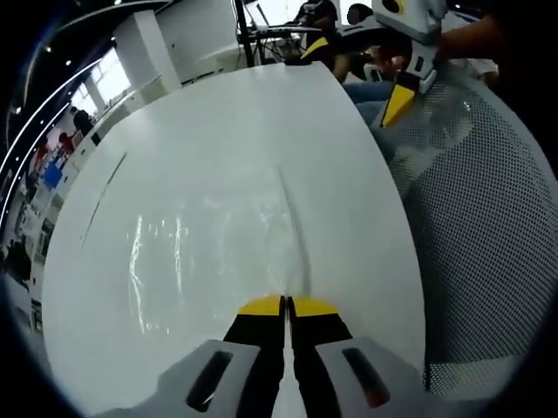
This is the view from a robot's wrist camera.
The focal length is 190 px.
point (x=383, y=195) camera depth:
7.4 inches
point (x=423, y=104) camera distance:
6.3 inches
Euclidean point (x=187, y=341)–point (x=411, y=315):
8.4 inches
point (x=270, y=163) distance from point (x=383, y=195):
5.7 inches
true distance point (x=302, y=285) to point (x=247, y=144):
8.3 inches
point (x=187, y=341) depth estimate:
5.1 inches
